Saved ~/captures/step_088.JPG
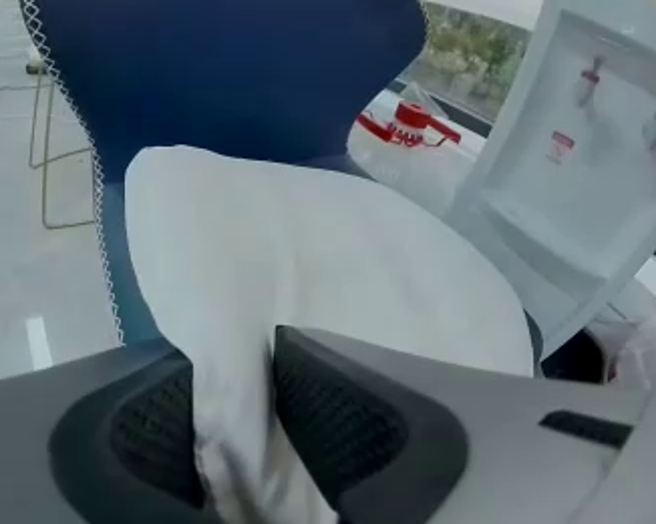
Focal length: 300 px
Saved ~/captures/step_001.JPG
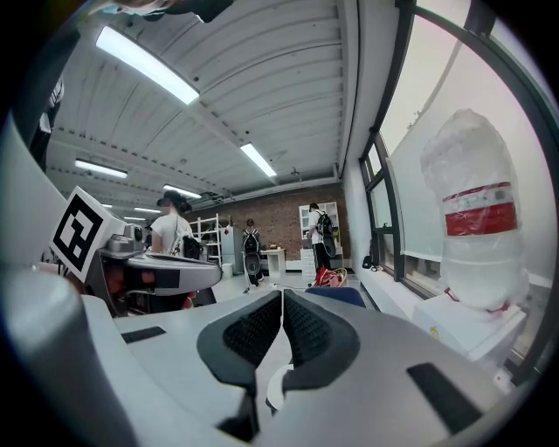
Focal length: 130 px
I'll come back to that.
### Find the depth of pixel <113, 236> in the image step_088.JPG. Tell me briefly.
Estimated at 9.7 inches.

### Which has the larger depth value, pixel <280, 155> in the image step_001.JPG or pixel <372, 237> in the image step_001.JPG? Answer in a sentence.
The more distant is pixel <280, 155> in the image step_001.JPG.

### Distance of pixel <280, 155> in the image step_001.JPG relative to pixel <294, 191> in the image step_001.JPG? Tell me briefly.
Close to 54.9 inches.

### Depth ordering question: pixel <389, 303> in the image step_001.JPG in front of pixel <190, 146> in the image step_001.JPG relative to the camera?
yes

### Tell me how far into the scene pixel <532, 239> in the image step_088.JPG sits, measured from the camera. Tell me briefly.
Somewhere near 17.7 inches.

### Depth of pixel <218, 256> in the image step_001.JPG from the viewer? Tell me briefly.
Looks like 157.7 inches.

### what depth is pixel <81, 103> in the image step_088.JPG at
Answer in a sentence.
It's roughly 7.2 inches from the lens.

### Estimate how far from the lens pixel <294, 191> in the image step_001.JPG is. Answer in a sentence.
The camera is 160.4 inches from pixel <294, 191> in the image step_001.JPG.

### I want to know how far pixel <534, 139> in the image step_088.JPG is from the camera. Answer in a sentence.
It's roughly 16.7 inches from the lens.

